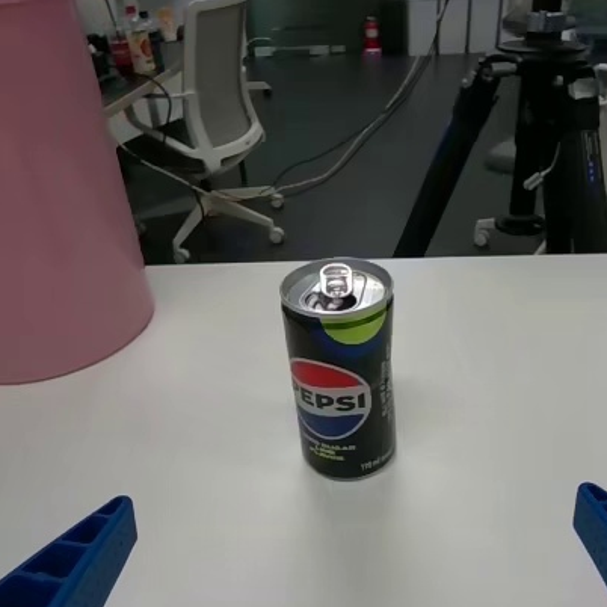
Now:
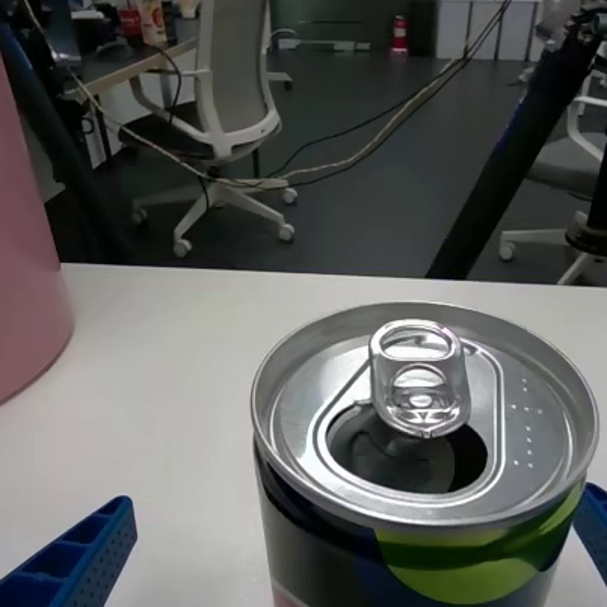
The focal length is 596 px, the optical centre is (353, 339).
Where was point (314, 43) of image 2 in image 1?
[290, 49]
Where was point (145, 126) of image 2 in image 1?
[141, 146]
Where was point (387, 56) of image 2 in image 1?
[362, 57]
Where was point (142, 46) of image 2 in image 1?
[134, 75]
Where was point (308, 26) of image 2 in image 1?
[283, 32]
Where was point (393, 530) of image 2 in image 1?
[325, 318]
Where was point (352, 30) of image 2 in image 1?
[326, 34]
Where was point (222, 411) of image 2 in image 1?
[254, 340]
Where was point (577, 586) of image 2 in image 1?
[441, 400]
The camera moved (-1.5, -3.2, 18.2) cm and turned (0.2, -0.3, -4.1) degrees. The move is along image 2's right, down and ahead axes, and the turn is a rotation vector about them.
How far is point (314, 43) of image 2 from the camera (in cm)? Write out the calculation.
In image 1: (290, 49)
Lens distortion: small
Without the rotation = (290, 49) rotated by (-0.2, 0.3, 4.1) degrees = (314, 48)
Disparity in y = 48 - 43 = 5 px, too small to triangulate
Depth: about 632.2 cm
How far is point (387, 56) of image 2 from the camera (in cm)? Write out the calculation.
In image 1: (362, 57)
Lens distortion: small
Without the rotation = (362, 57) rotated by (-0.2, 0.3, 4.1) degrees = (385, 61)
Disparity in y = 61 - 56 = 5 px, too small to triangulate
Depth: about 602.4 cm
